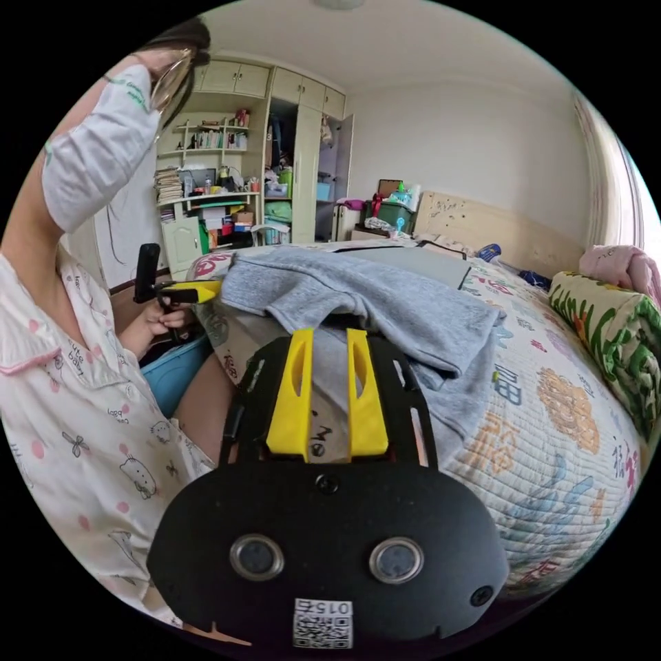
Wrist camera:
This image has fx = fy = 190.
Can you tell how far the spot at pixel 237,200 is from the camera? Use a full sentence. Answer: The distance between the lens and the spot at pixel 237,200 is 2.929 meters.
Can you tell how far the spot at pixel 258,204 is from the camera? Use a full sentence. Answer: The distance between the lens and the spot at pixel 258,204 is 3.125 meters.
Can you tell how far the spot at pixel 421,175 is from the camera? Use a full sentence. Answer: The distance between the lens and the spot at pixel 421,175 is 2.663 meters.
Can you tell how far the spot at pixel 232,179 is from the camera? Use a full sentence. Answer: The distance between the lens and the spot at pixel 232,179 is 2.821 meters.
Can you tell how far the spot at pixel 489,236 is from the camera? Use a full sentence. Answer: The distance between the lens and the spot at pixel 489,236 is 2.291 meters.
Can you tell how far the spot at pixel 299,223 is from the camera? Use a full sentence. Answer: The distance between the lens and the spot at pixel 299,223 is 3.913 meters.
